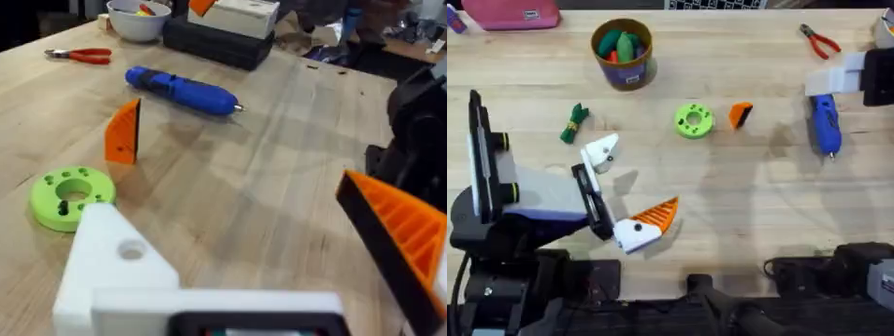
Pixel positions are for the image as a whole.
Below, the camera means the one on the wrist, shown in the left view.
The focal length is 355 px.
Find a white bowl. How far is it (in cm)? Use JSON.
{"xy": [138, 19], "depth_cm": 79.6}
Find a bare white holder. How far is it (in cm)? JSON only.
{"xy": [111, 269], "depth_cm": 12.4}
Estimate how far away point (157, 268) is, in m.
0.126
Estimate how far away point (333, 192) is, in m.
0.471
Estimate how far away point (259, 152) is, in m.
0.525
